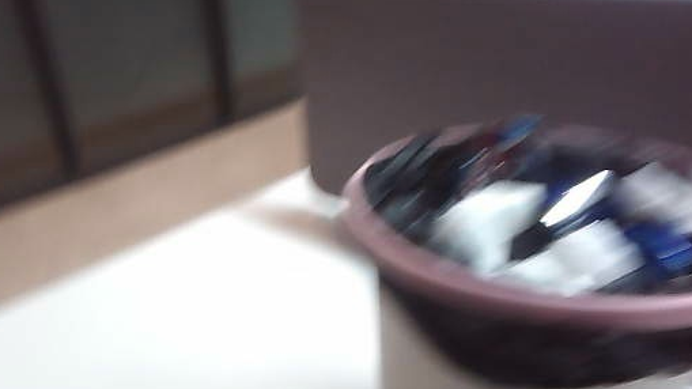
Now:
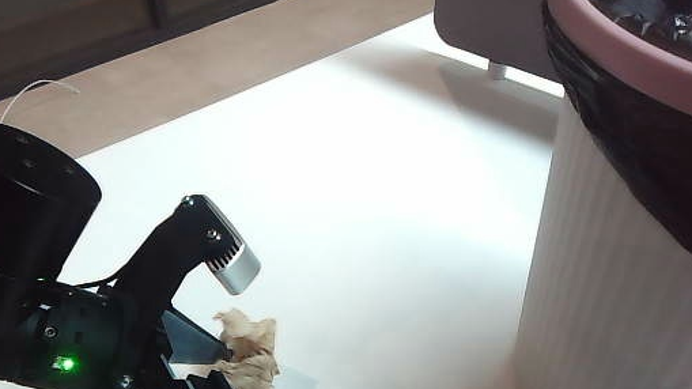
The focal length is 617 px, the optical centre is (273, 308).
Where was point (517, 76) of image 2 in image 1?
hidden
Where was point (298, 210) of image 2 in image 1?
[206, 343]
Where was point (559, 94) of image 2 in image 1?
hidden
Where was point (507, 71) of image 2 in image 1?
hidden
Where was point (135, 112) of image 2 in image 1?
[56, 250]
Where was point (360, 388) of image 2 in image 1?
out of view
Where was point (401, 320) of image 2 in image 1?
out of view
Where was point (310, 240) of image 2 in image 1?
[217, 369]
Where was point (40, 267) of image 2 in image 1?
moved
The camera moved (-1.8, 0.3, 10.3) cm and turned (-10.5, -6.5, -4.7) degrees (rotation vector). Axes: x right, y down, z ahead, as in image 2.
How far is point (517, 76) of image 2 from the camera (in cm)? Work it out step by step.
Match in image 1: hidden, so can't triangulate
Depth: about 76.3 cm
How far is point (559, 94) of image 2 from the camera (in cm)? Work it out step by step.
Match in image 1: hidden, so can't triangulate
Depth: about 72.2 cm
